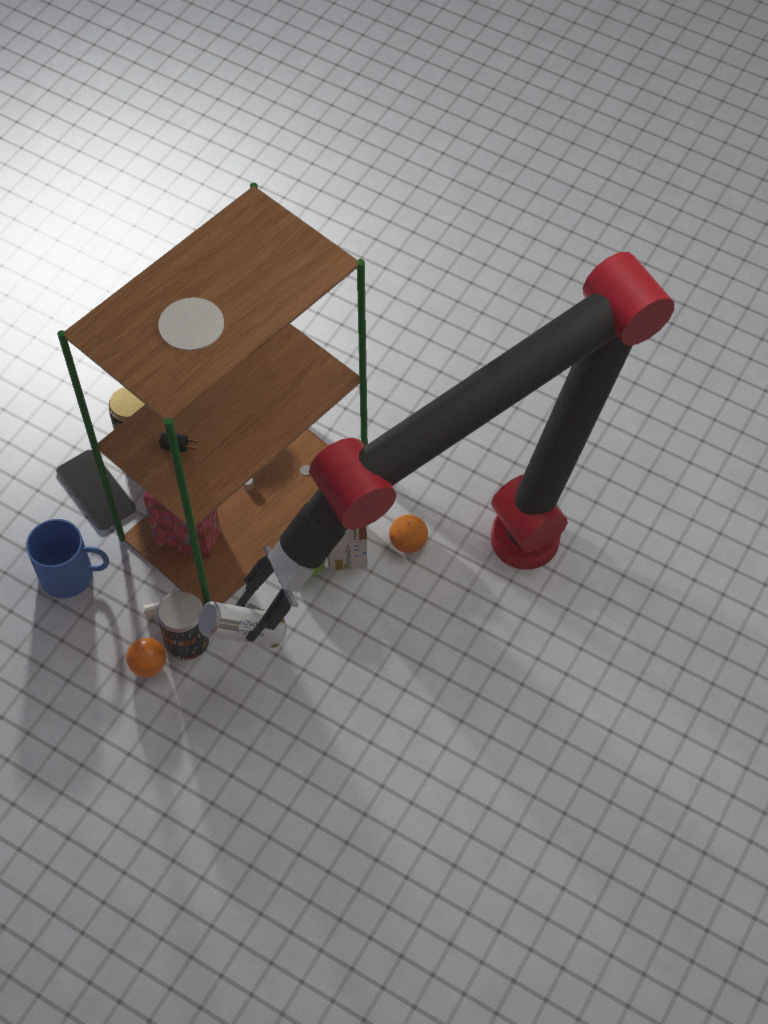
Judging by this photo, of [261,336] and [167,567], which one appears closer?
[261,336]

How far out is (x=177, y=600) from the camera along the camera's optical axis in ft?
7.908

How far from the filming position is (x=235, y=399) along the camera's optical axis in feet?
7.853

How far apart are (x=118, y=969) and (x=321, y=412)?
0.893m

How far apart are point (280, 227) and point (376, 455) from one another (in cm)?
37.3

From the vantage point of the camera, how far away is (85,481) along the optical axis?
8.682 feet

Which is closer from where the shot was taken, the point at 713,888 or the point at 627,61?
the point at 713,888

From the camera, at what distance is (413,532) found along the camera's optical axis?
2.535 metres

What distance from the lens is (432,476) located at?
2661mm

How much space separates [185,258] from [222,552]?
0.589 m

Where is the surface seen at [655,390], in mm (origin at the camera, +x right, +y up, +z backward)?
(495, 222, -2757)

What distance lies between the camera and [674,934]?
2245 mm

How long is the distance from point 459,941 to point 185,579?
75.3cm

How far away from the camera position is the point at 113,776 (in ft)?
7.787

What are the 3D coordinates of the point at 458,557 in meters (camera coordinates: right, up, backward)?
(0.127, -0.078, -2.577)

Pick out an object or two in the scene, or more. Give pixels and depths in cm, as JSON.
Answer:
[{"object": "can", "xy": [237, 624], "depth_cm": 224.5}]

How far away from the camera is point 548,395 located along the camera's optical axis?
2752 mm

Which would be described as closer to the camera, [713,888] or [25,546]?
[713,888]
